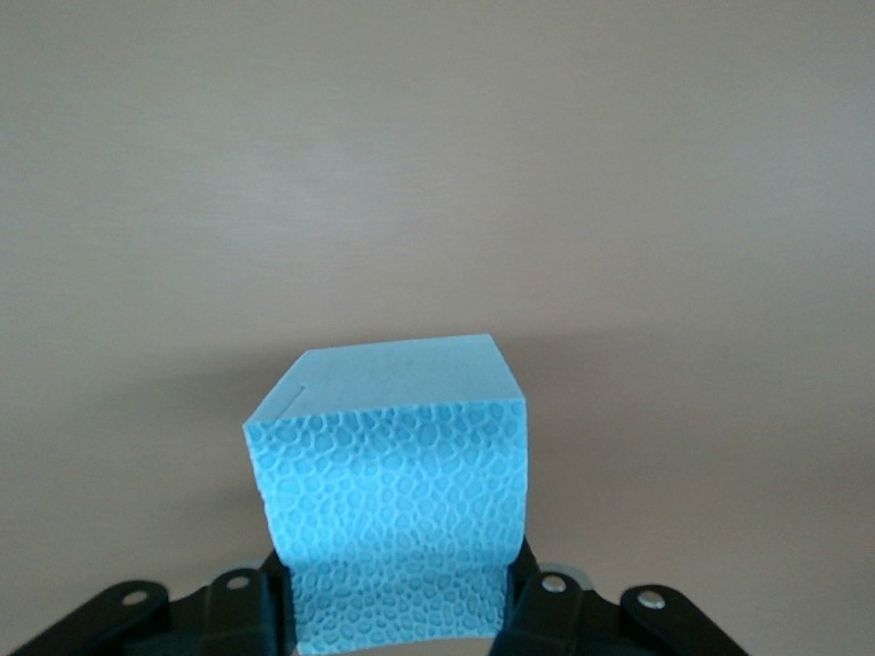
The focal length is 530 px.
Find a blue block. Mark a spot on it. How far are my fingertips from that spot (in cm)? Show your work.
Where the fingertips would meet: at (408, 534), depth ≈ 16.4 cm
Blue block: at (387, 447), depth ≈ 11.5 cm
Forward = object depth − fingertip depth = 11.5 − 16.4 = -4.9 cm
Right of the fingertips ≈ -0.1 cm
Down from the fingertips ≈ -3.8 cm
Distance = √(forward² + right² + down²) = √((-4.9)² + (-0.1)² + (-3.8)²) = 6.2 cm
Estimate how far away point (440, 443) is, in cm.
11.6
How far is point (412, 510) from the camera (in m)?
0.119
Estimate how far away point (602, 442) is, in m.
0.288
